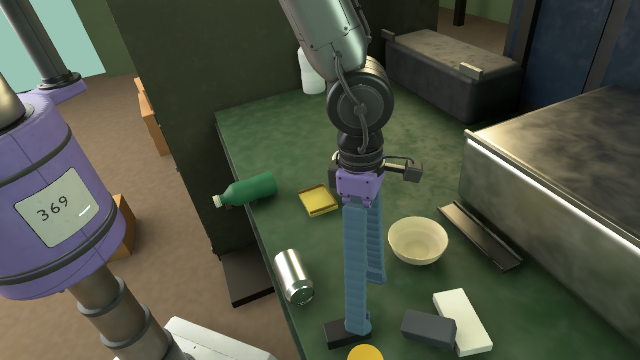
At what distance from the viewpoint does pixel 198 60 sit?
56.27 inches

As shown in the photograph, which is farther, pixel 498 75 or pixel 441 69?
pixel 441 69

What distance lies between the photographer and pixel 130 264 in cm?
210.3

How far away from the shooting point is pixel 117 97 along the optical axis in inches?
167.78

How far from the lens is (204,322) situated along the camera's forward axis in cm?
174.3

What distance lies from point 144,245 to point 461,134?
1.934m

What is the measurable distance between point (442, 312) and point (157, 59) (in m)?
1.305

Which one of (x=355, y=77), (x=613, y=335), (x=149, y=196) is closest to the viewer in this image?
(x=355, y=77)

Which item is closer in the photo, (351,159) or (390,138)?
(351,159)

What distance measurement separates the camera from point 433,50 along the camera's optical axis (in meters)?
1.341

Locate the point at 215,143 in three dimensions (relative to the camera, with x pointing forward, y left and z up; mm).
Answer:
(1645, 477, 167)

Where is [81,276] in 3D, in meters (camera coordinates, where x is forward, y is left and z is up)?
(0.782, 0.517, -0.209)

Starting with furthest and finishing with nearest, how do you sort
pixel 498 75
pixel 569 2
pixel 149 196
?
pixel 149 196 → pixel 498 75 → pixel 569 2

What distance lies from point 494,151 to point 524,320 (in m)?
0.338

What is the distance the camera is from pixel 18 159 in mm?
632

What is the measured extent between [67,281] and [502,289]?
2.979 feet

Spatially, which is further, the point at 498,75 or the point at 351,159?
the point at 498,75

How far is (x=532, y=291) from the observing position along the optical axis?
721 millimetres

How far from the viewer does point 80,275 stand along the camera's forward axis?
78.0cm

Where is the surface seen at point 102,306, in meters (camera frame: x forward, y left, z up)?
(0.951, 0.574, -0.334)

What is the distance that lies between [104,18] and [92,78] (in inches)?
34.38

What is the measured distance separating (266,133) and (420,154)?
22.56 inches

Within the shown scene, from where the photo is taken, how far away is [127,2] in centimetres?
124.4
